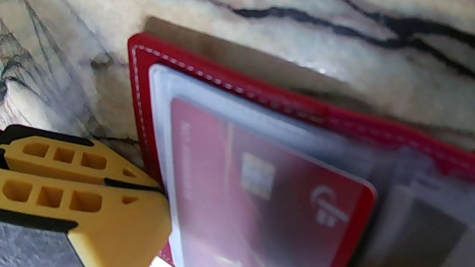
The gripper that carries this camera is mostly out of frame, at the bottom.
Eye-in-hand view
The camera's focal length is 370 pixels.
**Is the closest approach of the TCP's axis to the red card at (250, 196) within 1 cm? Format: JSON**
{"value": false}

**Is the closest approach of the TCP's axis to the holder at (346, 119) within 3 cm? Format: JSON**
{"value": false}

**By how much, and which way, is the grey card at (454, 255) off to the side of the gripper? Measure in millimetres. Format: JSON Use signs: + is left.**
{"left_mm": -35}

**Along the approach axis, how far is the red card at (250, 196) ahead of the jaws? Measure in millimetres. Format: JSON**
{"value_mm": 7}

